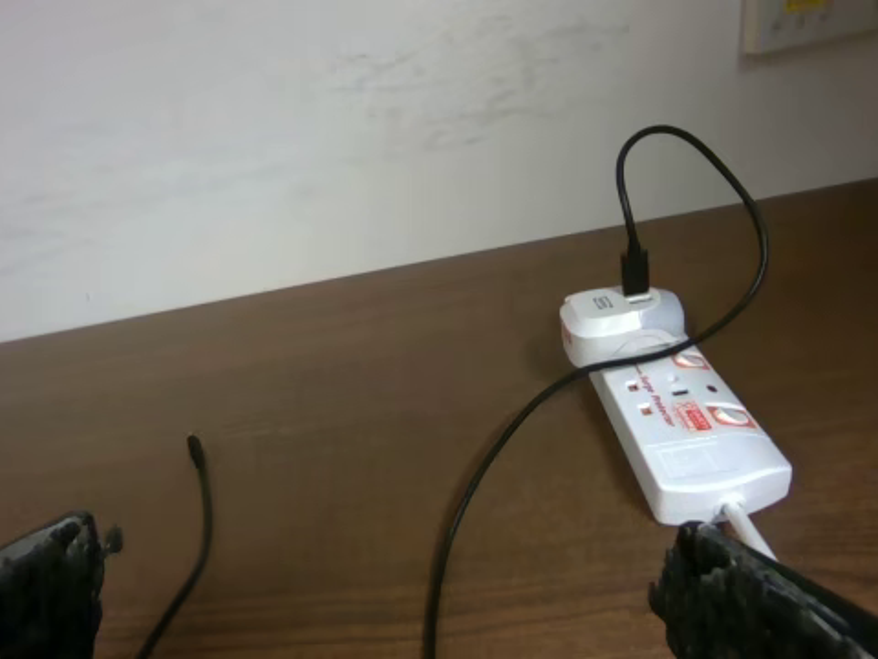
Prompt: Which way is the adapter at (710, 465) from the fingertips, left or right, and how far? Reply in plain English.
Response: The TCP must translate sideways to align with the adapter at (710, 465), by 153 millimeters to the right.

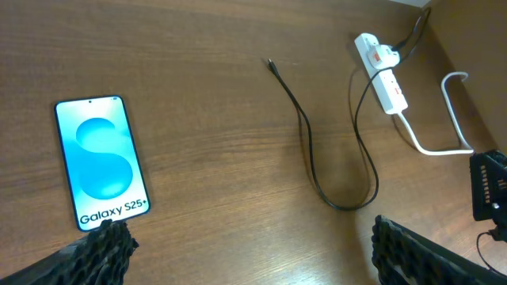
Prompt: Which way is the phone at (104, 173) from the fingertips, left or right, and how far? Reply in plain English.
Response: The TCP must translate sideways to align with the phone at (104, 173), by 175 millimeters to the left.

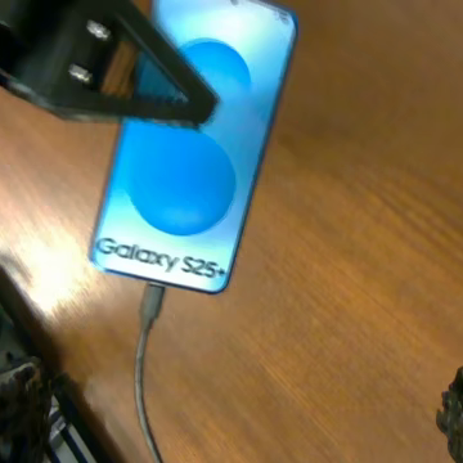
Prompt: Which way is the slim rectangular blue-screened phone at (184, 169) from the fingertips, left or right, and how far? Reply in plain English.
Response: The TCP must translate sideways to align with the slim rectangular blue-screened phone at (184, 169), by 37 millimeters to the left.

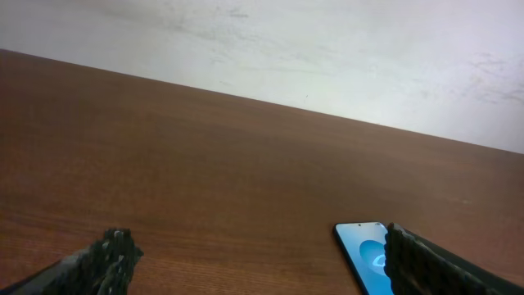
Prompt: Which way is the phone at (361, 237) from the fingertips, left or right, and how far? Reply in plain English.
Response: The TCP must translate sideways to align with the phone at (361, 237), by 121 millimeters to the right.

